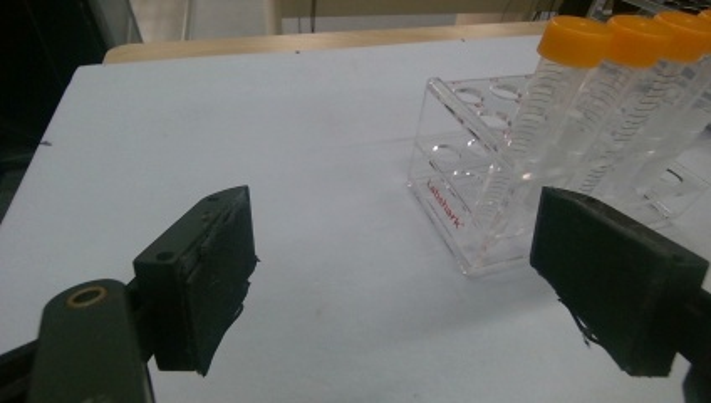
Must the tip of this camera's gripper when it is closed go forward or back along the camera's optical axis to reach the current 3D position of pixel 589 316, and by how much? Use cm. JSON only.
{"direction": "back", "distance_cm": 3.3}

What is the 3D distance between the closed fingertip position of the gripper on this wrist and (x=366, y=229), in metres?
0.10

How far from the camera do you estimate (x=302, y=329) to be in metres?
0.17

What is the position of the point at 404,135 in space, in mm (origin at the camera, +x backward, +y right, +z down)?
(-283, 39, -51)

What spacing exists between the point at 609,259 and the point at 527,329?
114 mm

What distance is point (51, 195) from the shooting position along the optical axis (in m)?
0.21

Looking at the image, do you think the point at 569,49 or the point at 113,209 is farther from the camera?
the point at 113,209

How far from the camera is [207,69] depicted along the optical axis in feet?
1.11

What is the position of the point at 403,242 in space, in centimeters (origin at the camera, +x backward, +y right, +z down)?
(-20.6, 2.7, 2.3)

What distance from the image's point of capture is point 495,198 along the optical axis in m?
0.16

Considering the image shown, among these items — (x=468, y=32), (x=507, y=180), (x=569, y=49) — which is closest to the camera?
(x=569, y=49)

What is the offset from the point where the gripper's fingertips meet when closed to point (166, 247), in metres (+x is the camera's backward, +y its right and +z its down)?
(0.044, -0.045, 0.007)

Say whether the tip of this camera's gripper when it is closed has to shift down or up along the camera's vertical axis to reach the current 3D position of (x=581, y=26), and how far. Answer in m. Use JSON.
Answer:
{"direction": "up", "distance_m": 0.061}

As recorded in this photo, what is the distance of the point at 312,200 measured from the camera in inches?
8.86

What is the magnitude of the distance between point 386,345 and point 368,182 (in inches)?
4.33

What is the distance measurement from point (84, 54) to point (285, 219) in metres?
1.29

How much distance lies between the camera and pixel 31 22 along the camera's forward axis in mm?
958

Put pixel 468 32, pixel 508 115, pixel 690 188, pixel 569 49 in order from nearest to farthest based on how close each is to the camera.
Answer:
pixel 569 49, pixel 508 115, pixel 690 188, pixel 468 32

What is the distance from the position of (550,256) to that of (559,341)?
4.17 inches

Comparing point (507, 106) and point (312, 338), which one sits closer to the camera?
point (312, 338)

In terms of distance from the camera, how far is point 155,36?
2.08 m

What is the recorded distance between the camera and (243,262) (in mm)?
87

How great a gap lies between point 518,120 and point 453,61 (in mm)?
274

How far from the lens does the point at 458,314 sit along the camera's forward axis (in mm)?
176

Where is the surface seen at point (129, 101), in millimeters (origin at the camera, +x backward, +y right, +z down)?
(-291, -181, -80)

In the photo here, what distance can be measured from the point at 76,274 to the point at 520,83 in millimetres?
254

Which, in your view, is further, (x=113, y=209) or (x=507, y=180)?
(x=113, y=209)
